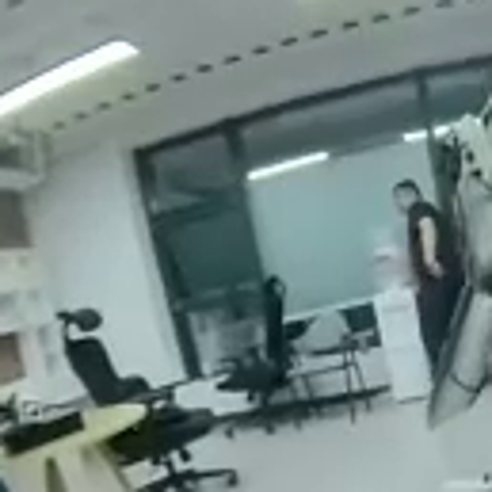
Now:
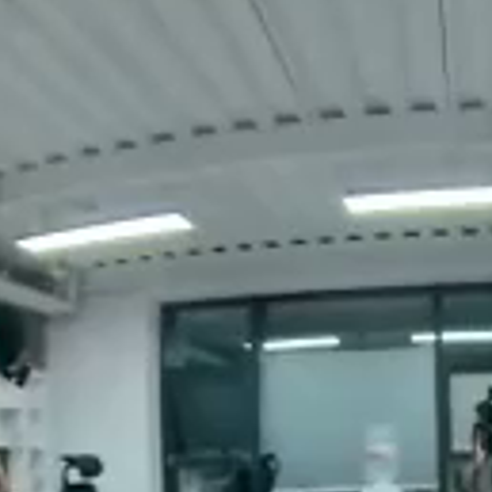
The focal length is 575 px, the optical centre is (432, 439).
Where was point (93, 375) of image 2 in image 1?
[80, 240]
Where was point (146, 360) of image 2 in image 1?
[131, 213]
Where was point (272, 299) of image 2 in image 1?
[246, 120]
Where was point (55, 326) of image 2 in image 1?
[30, 200]
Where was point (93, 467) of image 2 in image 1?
[92, 320]
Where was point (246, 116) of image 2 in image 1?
out of view
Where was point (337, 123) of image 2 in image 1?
out of view
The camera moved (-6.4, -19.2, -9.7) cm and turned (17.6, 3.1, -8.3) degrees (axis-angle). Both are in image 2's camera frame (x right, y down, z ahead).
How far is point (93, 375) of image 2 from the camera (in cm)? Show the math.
In image 1: (80, 240)
Lens distortion: too large to triangulate
Depth ≈ 474.1 cm
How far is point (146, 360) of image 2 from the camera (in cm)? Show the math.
In image 1: (131, 213)
Lens distortion: too large to triangulate
Depth ≈ 471.6 cm
